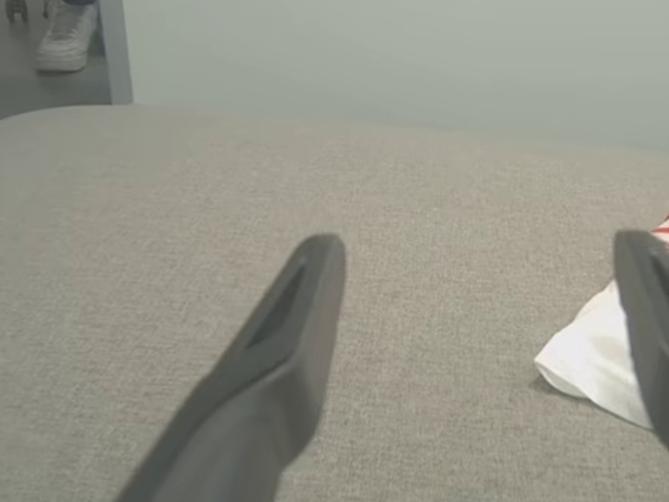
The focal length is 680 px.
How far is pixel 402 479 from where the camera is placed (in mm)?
246

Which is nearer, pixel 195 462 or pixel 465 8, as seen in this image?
pixel 195 462

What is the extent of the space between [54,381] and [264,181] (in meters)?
0.178

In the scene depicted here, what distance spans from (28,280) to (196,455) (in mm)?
305

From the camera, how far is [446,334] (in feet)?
0.988

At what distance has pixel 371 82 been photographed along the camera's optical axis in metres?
0.827

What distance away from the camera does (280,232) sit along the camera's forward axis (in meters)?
0.377

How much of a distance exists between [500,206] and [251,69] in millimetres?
529

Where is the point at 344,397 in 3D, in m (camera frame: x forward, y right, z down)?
(0.275, 0.005, 0.057)

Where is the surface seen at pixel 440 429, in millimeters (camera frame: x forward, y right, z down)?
(260, 40, 68)

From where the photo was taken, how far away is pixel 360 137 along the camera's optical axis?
511 mm

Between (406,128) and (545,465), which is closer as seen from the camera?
(545,465)

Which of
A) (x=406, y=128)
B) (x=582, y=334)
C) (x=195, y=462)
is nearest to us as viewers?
(x=195, y=462)

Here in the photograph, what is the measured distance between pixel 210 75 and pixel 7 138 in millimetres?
372

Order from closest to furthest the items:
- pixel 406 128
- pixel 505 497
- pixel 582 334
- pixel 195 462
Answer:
pixel 195 462
pixel 505 497
pixel 582 334
pixel 406 128

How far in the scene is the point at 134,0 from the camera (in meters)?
0.843

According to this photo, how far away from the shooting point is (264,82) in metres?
0.858

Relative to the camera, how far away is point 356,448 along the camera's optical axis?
25.7 centimetres

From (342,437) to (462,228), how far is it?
15.7 centimetres

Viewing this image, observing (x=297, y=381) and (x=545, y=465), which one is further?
(x=545, y=465)

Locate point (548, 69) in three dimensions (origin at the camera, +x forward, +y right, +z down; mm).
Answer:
(770, 251, -217)

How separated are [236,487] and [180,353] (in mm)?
233

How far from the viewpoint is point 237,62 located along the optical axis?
33.59 inches
